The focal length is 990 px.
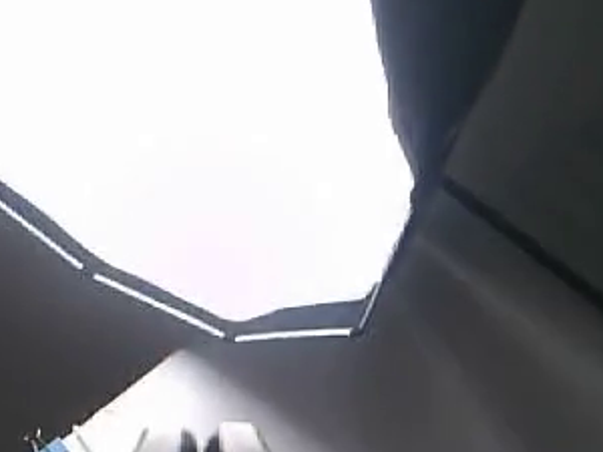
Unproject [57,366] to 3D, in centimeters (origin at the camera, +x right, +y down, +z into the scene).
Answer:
(-101.9, 58.9, 404.4)

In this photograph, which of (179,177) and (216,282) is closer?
(179,177)

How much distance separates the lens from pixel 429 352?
122.4 centimetres

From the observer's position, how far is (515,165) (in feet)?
8.568

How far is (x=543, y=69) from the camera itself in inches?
97.26

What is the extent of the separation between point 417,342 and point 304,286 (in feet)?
1.027

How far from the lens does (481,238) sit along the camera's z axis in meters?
1.307

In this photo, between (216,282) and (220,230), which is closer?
(220,230)

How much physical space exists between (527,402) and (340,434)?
0.220 meters

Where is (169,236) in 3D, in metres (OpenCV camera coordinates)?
(-0.133, 0.010, 0.995)

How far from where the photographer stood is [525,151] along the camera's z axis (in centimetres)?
258.1

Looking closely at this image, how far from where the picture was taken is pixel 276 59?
73.4 cm

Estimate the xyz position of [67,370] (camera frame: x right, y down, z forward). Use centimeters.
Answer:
(-97.9, 60.7, 405.7)

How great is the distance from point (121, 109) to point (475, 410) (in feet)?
1.828

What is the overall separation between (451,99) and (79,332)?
3.513m

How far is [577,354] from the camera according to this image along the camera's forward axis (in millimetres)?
1138

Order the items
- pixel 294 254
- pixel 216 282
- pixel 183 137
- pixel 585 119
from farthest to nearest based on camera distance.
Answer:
pixel 585 119 > pixel 216 282 > pixel 294 254 > pixel 183 137

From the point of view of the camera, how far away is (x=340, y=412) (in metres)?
1.222

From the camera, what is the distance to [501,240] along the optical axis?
1.296 metres

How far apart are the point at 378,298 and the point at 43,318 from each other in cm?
325.1

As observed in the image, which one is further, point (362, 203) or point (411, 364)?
point (411, 364)

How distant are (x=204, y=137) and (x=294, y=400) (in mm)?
518

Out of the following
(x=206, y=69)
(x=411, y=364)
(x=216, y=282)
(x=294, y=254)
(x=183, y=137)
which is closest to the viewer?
(x=206, y=69)
